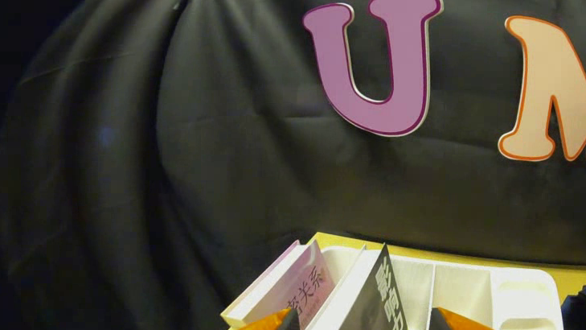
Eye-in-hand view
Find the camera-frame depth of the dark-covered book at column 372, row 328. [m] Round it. It's 0.20 m away.
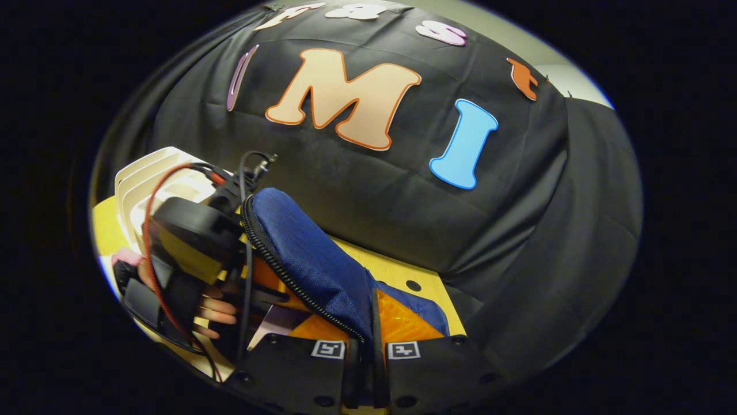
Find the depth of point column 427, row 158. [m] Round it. It's 0.46 m away.
